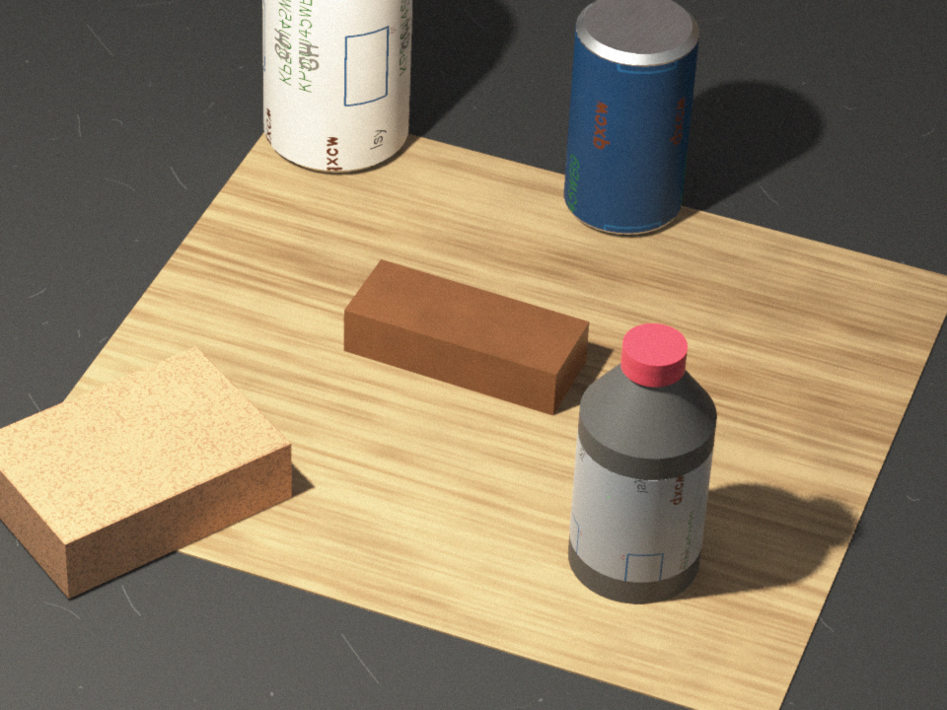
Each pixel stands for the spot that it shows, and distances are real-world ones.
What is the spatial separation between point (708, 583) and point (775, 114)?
39.2cm

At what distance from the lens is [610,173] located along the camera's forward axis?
1663 mm

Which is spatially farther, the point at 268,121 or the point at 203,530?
the point at 268,121

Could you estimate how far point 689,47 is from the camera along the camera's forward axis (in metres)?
1.625

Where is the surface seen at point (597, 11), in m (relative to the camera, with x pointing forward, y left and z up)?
(1.643, -0.066, 0.184)

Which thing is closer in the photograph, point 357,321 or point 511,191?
point 357,321

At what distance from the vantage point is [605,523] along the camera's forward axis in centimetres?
145.1

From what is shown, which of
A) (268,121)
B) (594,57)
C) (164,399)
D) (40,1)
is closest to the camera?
(164,399)

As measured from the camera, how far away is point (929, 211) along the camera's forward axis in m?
1.723

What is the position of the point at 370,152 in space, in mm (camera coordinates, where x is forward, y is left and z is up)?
(1717, 58, 113)

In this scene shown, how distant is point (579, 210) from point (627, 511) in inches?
11.62

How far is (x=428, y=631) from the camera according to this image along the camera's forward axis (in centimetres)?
146.2

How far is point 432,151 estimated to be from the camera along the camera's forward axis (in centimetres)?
174.6

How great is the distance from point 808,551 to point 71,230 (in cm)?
45.2

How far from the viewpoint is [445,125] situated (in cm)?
176.6

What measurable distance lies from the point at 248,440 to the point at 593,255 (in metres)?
0.268

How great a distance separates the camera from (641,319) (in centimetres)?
164.0

